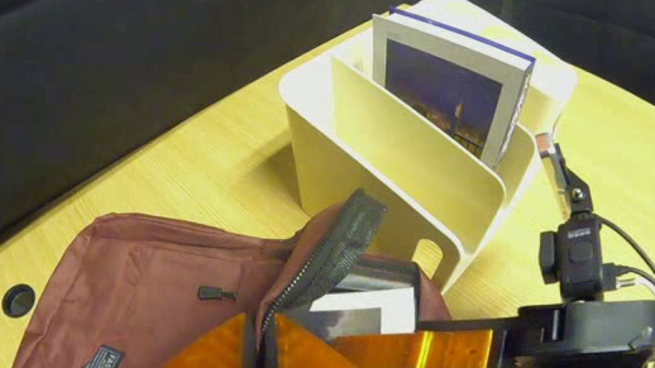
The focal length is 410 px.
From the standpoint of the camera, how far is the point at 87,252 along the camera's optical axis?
0.341m

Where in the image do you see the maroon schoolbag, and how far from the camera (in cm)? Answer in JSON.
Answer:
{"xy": [148, 294], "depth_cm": 33.6}

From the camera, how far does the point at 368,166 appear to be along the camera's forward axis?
33.0 cm

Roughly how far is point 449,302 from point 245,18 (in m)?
0.488

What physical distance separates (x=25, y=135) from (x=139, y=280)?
23.1 centimetres

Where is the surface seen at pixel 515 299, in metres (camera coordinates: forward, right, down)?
(0.411, 0.220, 0.148)

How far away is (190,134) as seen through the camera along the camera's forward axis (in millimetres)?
601

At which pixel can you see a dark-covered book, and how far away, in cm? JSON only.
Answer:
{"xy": [450, 92], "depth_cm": 36.8}

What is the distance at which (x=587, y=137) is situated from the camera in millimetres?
574

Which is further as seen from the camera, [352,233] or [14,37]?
[14,37]

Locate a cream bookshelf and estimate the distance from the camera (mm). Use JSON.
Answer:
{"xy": [400, 147], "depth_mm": 431}

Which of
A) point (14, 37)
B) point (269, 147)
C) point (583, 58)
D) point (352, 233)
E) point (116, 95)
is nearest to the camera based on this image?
point (352, 233)

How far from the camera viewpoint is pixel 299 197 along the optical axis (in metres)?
0.533

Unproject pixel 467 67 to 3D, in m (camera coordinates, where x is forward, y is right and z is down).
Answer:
(0.333, 0.129, -0.114)

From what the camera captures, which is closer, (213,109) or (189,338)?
(189,338)

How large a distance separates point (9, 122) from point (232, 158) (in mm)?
317

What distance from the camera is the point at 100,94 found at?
0.408 metres

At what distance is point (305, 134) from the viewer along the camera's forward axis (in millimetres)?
386

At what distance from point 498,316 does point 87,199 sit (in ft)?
1.858

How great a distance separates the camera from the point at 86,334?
0.979 feet
